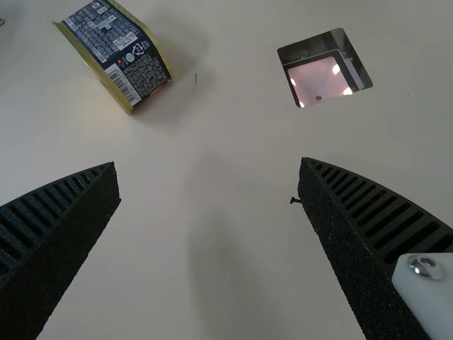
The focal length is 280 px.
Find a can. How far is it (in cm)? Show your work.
Position in the image: (117, 52)
Edge pixels: (90, 69), (145, 24)
Span in pixels = sqrt((145 - 90)**2 + (69 - 24)**2) = 71 px
Real span ~ 5.0 cm
Depth = focal length * real span / span in pixels = 280 * 5.0 / 71 = 19.7 cm
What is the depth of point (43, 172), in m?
0.238
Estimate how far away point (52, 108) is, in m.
0.271
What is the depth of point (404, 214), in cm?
7.6
